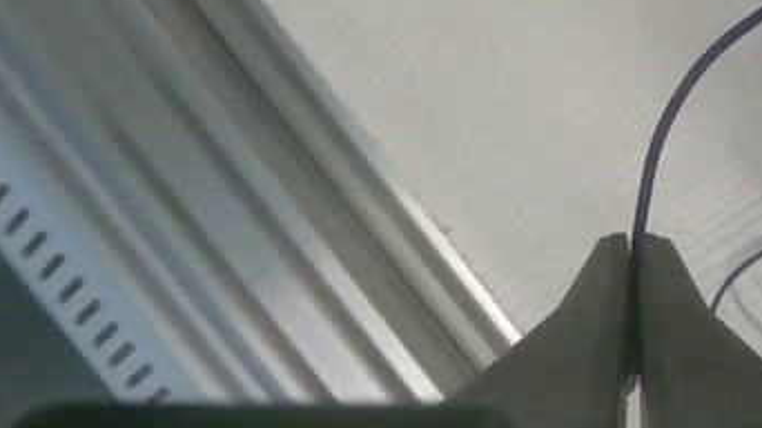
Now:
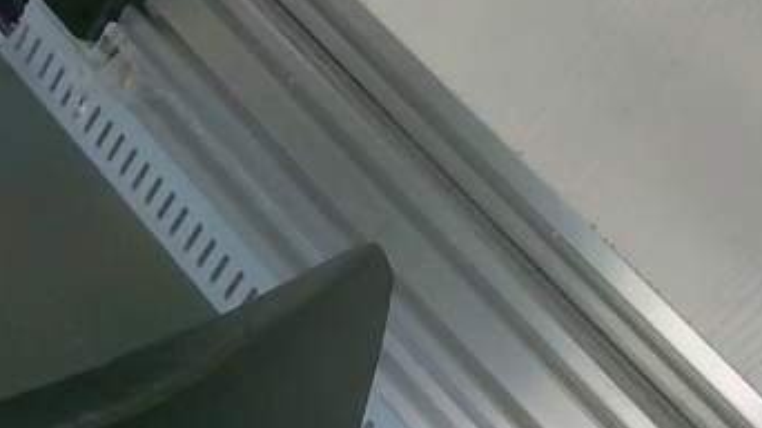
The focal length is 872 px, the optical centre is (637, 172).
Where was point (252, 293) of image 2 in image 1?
[94, 306]
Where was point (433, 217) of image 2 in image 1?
[327, 278]
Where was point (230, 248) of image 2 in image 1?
[66, 248]
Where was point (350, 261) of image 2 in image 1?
on the gripper
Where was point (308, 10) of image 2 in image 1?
out of view
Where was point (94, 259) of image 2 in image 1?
out of view
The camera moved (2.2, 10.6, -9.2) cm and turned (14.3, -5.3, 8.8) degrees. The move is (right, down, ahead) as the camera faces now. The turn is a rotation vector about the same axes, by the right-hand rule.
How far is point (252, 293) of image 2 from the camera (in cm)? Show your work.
Match in image 1: (94, 306)
Lens distortion: small
Without the rotation = (94, 306) rotated by (-14.3, 5.3, -8.8) degrees = (205, 609)
Shift in y = 609 - 293 = 316 px
Pixels from centre = 609 - 172 = 437 px
Depth = (focal length * move down - pixels from centre * move ahead) / shift = (872 * 10.6 - 437 * (-9.2)) / 316 = (9243.2 - (-4020.4)) / 316 = 13263.6 / 316 = 42.0 cm
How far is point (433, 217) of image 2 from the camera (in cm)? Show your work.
Match in image 1: (327, 278)
Lens distortion: small
Without the rotation = (327, 278) rotated by (-14.3, 5.3, -8.8) degrees = (435, 547)
Shift in y = 547 - 217 = 330 px
Pixels from centre = 547 - 172 = 375 px
Depth = (focal length * move down - pixels from centre * move ahead) / shift = (872 * 10.6 - 375 * (-9.2)) / 330 = (9243.2 - (-3450)) / 330 = 12693.2 / 330 = 38.5 cm
